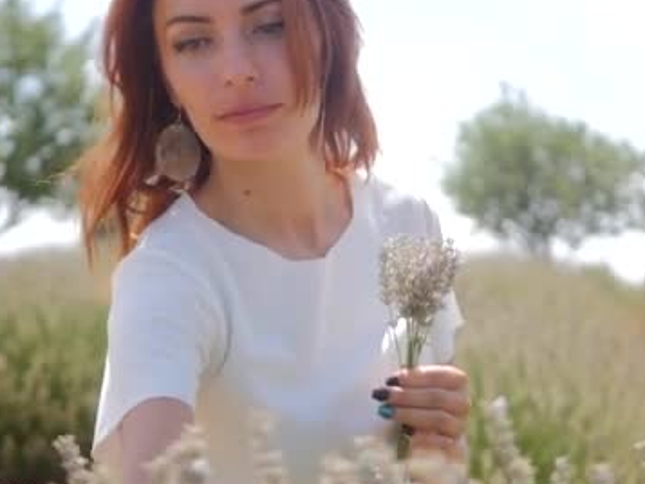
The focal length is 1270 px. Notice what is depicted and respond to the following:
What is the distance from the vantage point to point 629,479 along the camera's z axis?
4.24m

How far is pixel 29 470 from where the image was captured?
22.8 ft

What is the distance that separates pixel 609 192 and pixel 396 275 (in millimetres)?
37018

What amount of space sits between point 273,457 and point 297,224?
1.12 m

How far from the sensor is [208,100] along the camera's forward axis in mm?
1659

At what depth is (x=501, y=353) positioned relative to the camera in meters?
5.04

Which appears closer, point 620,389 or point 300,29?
point 300,29

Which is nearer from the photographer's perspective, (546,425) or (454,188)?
(546,425)

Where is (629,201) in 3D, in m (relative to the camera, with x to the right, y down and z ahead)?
(9.13, -1.21, 37.63)

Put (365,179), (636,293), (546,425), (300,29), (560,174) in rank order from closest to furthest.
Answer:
1. (300,29)
2. (365,179)
3. (546,425)
4. (636,293)
5. (560,174)

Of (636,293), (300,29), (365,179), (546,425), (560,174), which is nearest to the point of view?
(300,29)

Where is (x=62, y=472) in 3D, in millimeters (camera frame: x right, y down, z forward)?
(-1384, 1226, 6817)

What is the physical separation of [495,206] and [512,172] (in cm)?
111

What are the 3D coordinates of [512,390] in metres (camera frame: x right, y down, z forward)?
(0.71, 0.56, 4.73)

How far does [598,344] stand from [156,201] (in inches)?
173

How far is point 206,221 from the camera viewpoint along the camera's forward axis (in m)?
1.78

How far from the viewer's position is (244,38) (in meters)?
1.66

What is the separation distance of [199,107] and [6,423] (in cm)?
560

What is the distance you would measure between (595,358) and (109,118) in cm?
368

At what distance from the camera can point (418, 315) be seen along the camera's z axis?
1233 mm

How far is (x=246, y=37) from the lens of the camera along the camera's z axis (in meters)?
1.67

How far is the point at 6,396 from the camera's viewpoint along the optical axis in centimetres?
689

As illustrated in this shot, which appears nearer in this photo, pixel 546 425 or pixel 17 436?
pixel 546 425
